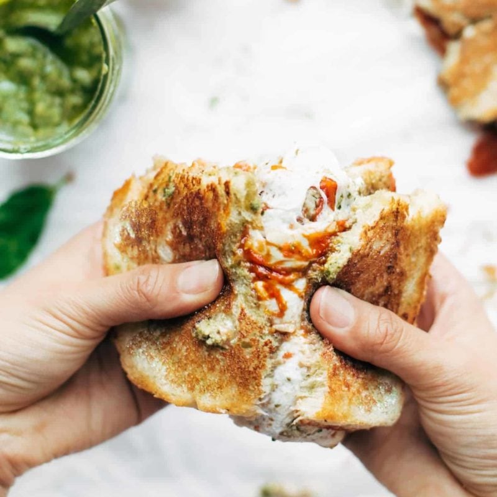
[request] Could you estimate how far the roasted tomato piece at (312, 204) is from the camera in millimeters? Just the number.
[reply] 359
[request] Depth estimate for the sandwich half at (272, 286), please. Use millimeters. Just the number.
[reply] 361
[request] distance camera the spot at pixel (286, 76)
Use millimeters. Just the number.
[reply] 502
